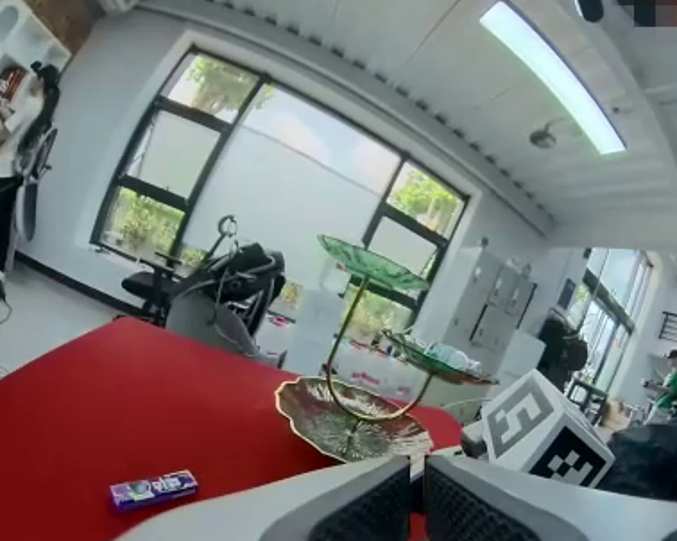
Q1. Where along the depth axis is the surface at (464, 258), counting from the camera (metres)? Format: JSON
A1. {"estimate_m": 2.628}

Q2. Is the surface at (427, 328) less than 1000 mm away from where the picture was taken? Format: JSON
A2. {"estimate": false}

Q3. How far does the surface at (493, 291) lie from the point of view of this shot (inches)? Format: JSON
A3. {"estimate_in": 96.9}

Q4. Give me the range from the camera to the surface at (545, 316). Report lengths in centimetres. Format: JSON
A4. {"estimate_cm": 296.3}

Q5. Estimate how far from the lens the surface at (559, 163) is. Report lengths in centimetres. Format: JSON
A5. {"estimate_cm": 204.5}

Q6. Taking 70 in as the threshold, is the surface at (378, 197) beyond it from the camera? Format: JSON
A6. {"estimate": true}

